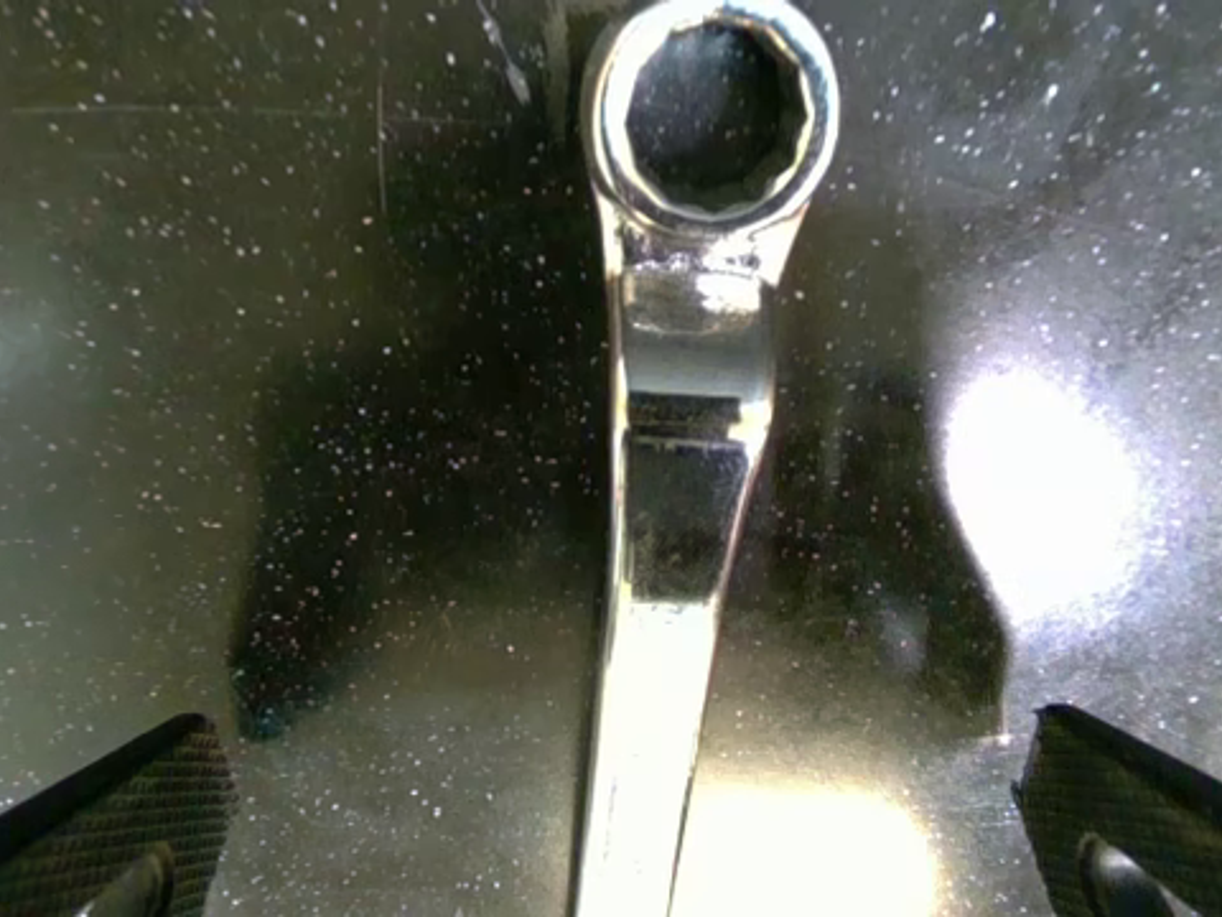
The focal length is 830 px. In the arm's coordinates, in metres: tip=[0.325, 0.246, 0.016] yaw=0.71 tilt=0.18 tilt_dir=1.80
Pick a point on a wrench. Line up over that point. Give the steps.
Wrench: pixel (673, 485)
Spot straight below the gripper: (605, 750)
Offset right in the image ≈ 0.007 m
Offset up in the image ≈ 0.035 m
Image right, in the arm's axes = (cos(yaw), sin(yaw)) = (cos(0.71), sin(0.71)) = (0.758, 0.652)
Image up, in the arm's axes = (-sin(yaw), cos(yaw)) = (-0.652, 0.758)
Move = offset right · image right + offset up · image up = 0.007 · (0.758, 0.652) + 0.035 · (-0.652, 0.758) = (-0.018, 0.031) m
New position = tip + move = (0.325, 0.246) + (-0.018, 0.031) = (0.307, 0.277) m
Length of the move = √((-0.018)² + 0.031²) = 0.036 m
Already lined up (within 0.02 m)? 0.036 ≥ 0.02, so no
